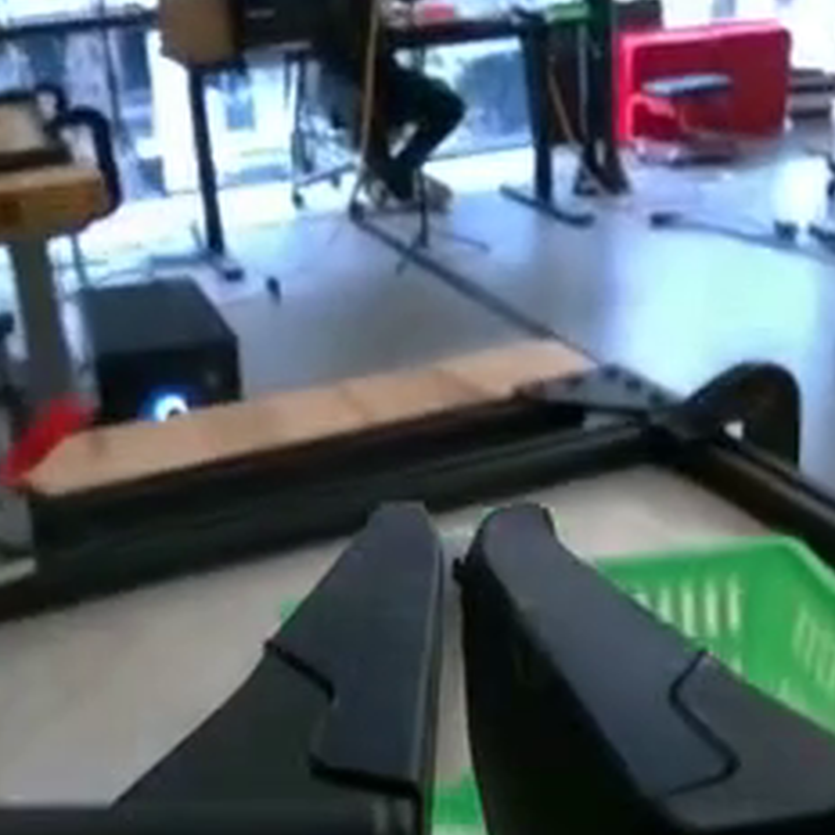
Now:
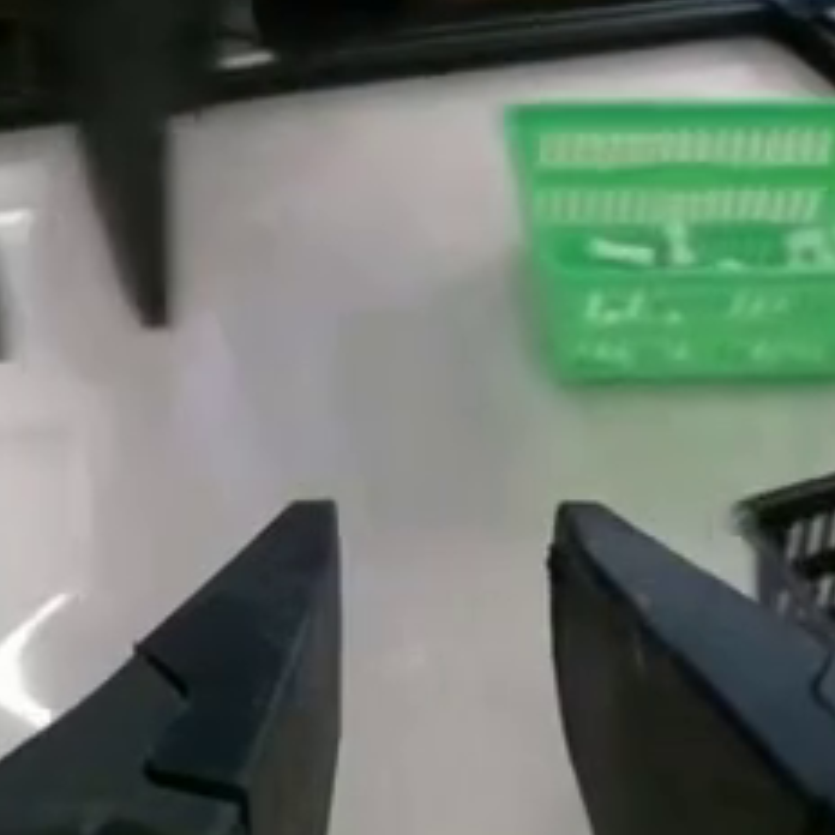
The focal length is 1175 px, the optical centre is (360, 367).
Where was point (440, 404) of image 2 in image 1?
out of view
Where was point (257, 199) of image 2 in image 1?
[15, 752]
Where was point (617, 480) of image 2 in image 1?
out of view
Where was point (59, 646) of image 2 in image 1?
out of view
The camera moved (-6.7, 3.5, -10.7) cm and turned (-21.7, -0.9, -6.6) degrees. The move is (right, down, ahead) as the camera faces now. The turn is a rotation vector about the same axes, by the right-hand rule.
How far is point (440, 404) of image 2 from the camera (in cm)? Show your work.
In image 1: out of view, so can't triangulate
Depth ≈ 40.6 cm
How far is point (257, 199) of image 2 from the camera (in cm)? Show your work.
In image 1: (15, 752)
Lens distortion: small
With the camera's turn undone = (15, 752) rotated by (21.7, 0.9, 6.6) degrees = (34, 255)
Shift in x = 34 - 257 = -223 px
Pixels from centre = 34 - 360 = -326 px
Depth = (focal length * move right - pixels from centre * move ahead) / shift = (1175 * (-6.7) - (-326) * (-10.7)) / (-223) = (-7872.5 - 3488.2) / (-223) = -11360.7 / (-223) = 50.9 cm
